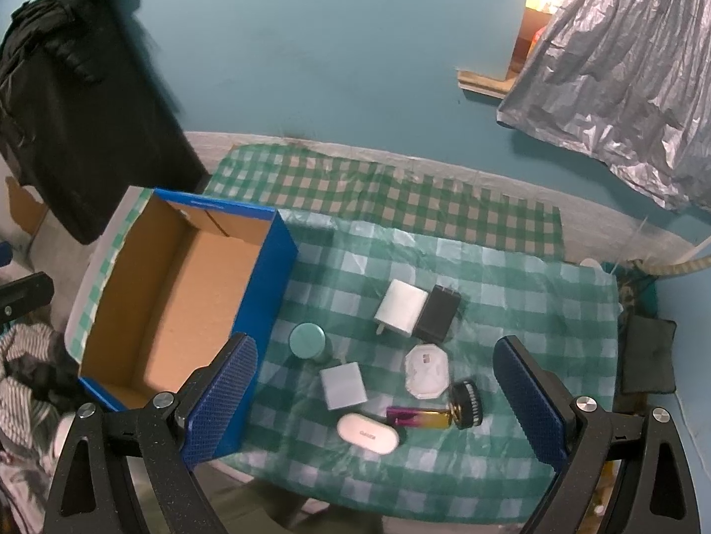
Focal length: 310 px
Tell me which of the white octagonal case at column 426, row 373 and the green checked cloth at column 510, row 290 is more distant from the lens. The green checked cloth.
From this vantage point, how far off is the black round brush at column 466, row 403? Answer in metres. 0.296m.
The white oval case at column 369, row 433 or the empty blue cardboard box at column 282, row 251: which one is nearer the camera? The white oval case.
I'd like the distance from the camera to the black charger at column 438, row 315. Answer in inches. 14.1in.
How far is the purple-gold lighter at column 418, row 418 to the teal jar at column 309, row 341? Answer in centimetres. 16.3cm.
